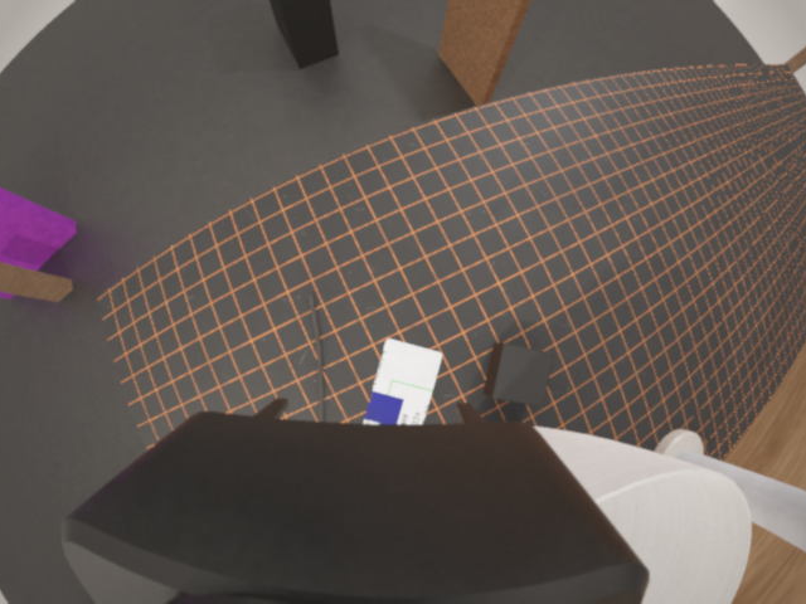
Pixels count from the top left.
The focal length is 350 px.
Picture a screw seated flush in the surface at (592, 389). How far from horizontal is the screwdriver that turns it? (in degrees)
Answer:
90
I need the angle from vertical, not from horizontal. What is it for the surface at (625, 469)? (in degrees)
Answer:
1
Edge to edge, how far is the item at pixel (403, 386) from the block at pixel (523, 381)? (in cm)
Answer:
4.7
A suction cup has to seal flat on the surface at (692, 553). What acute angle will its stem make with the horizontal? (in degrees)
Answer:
3
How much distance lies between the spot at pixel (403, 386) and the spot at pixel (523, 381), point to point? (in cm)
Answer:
11.0
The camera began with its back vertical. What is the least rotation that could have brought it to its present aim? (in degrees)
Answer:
83
